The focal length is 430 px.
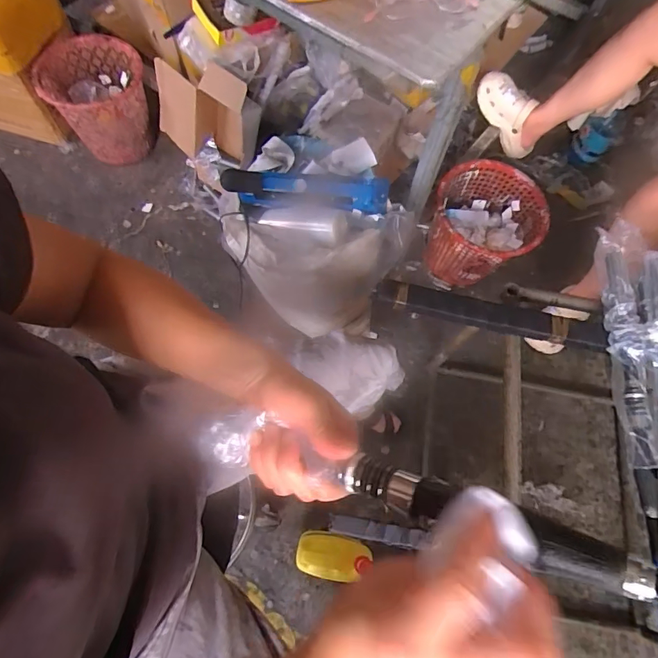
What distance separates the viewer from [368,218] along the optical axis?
0.86 metres

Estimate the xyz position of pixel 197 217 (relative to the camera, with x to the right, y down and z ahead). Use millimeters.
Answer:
(-402, -341, 1315)

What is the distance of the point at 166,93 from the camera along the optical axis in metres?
1.19

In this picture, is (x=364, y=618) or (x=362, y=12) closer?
(x=364, y=618)

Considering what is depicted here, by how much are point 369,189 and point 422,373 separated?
57.4cm

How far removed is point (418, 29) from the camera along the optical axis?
0.48 meters

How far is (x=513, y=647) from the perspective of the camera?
182mm

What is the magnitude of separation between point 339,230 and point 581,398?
2.674 ft

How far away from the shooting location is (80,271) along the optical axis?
35.6 centimetres

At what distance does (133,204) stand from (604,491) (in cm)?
152.7

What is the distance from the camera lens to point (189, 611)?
463 mm

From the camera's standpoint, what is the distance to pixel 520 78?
5.570 ft

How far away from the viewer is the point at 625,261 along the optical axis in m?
0.71

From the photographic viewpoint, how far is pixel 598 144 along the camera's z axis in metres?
1.35

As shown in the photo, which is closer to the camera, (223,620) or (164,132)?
(223,620)

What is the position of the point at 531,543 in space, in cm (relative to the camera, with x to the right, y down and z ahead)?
(9.6, 10.2, 20.4)

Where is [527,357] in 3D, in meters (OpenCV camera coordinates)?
(0.570, 0.081, 1.231)

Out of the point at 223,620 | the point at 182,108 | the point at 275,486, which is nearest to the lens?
the point at 275,486

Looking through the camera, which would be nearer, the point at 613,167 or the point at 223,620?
the point at 223,620

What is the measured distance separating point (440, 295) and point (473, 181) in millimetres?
622

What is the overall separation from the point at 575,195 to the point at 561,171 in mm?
115

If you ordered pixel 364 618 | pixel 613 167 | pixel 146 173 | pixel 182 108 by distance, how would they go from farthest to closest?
1. pixel 613 167
2. pixel 146 173
3. pixel 182 108
4. pixel 364 618

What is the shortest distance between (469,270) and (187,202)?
0.87 m
